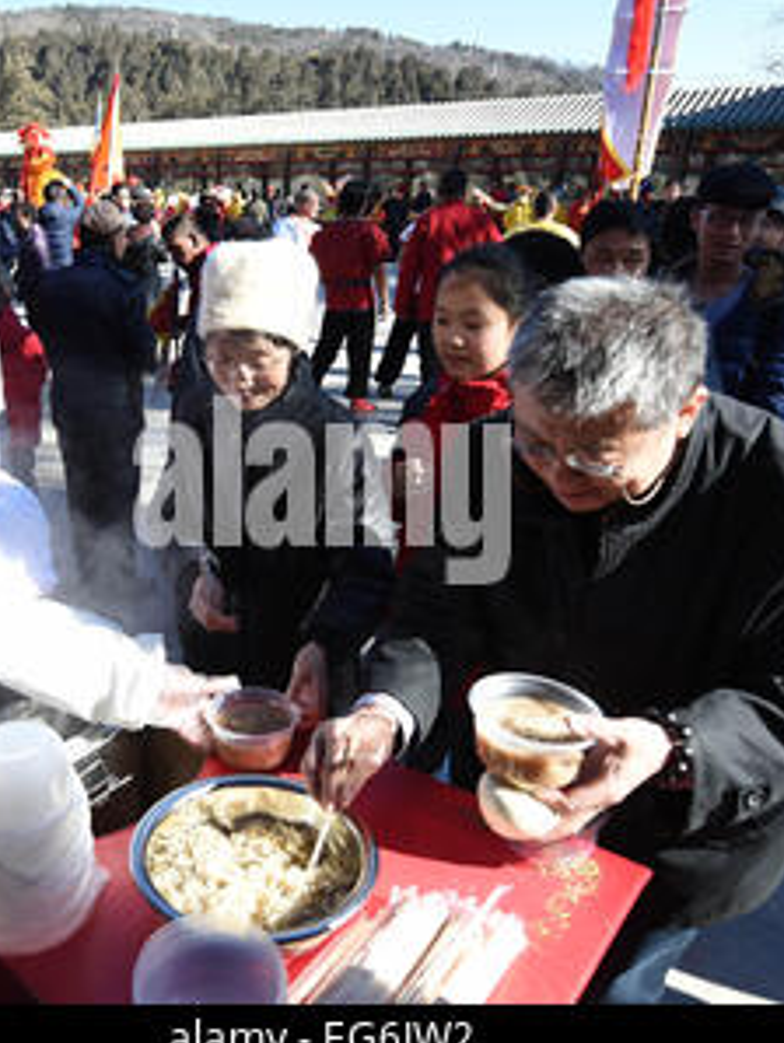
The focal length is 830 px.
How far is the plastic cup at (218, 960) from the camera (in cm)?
112.9
